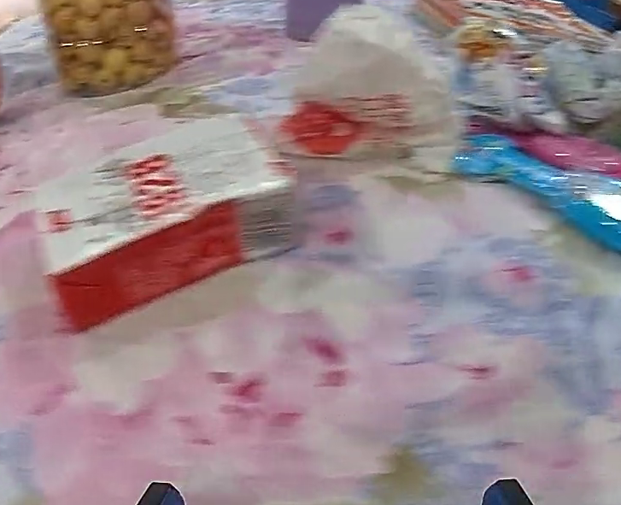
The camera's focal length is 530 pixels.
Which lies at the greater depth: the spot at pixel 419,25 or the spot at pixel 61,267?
The spot at pixel 419,25.
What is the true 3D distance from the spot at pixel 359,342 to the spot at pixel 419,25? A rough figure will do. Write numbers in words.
Sixteen inches.
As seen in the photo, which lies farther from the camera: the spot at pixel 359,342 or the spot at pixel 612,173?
The spot at pixel 612,173.
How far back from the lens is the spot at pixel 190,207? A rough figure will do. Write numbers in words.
Seven inches.
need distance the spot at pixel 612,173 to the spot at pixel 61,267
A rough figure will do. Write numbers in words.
Ten inches.
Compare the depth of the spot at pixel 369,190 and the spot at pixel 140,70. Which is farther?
The spot at pixel 140,70.
